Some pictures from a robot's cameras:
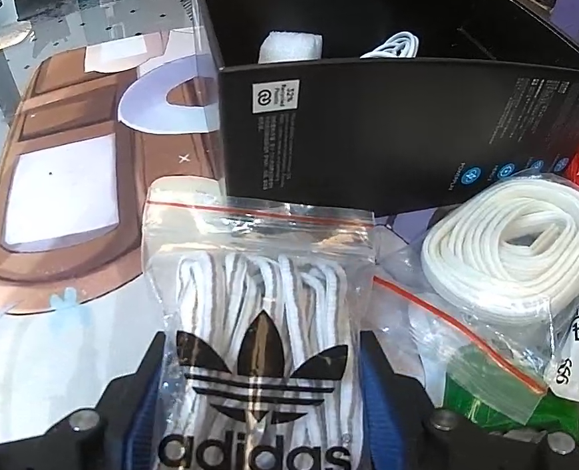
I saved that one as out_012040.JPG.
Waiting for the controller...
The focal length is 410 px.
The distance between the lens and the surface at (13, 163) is 174 mm.
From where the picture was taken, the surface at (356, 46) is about 218 mm away.
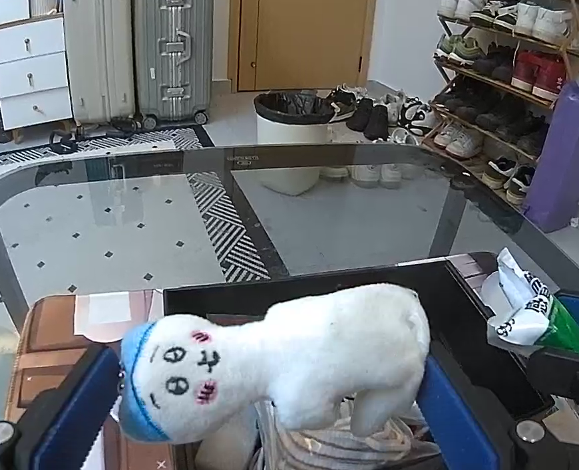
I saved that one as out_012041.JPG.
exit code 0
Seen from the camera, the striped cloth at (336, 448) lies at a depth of 129 mm.
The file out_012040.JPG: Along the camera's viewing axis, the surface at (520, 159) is 159 mm out.
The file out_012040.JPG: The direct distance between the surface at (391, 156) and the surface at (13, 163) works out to 181 mm.
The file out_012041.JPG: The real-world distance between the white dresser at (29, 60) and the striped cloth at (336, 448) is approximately 1847 mm.
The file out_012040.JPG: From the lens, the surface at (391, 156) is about 137 mm away.
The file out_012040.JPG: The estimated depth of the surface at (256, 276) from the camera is 115 mm.
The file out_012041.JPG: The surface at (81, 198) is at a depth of 419 mm.
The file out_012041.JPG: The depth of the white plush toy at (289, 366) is 98 mm.
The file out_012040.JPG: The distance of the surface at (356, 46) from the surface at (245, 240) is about 154 mm.
